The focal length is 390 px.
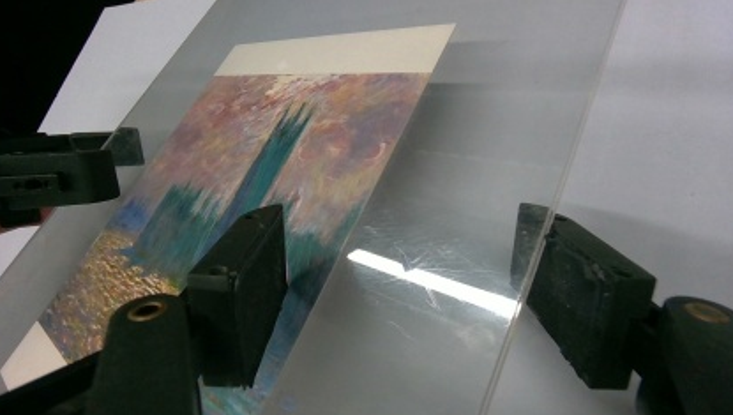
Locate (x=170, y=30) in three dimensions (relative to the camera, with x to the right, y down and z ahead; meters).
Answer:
(-0.169, -0.153, 0.331)

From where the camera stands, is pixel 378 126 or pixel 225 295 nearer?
pixel 225 295

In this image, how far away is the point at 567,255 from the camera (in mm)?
76

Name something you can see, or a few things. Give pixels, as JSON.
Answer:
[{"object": "sheet", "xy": [454, 216]}]

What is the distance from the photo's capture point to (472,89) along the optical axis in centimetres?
13.6

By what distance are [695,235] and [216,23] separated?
30.5 centimetres

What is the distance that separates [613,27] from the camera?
0.405ft

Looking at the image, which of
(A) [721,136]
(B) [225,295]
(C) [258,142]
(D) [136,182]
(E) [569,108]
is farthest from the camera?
(D) [136,182]

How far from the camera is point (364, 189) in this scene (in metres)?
0.093

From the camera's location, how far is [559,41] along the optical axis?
13.3 centimetres

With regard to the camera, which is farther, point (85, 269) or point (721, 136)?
point (85, 269)

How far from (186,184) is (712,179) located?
17.5cm

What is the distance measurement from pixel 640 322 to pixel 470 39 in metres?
0.123

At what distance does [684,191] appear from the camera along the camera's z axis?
102mm

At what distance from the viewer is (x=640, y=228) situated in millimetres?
105

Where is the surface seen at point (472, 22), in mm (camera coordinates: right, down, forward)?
(43, -75, 154)

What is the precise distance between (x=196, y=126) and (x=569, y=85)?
0.513 ft

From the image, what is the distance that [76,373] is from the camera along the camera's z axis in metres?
0.060
